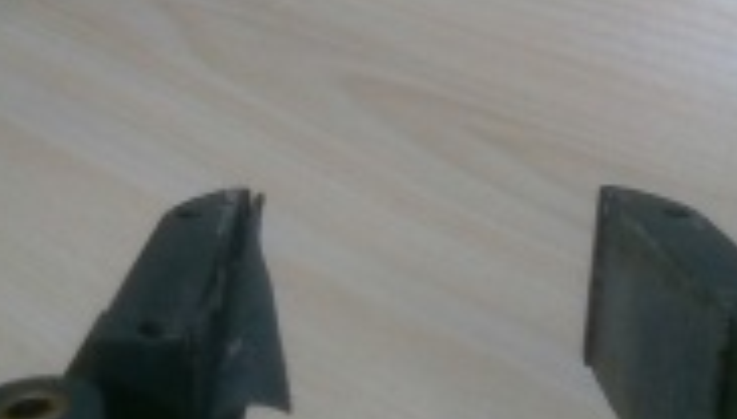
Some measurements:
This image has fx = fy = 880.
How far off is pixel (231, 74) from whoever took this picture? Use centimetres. 28.6 cm
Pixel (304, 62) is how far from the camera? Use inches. 11.2 in
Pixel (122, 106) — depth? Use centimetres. 28.4 cm
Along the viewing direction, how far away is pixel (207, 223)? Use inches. 3.6 in
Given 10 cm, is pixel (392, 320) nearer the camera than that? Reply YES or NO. NO
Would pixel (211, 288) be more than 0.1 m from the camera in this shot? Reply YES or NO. NO
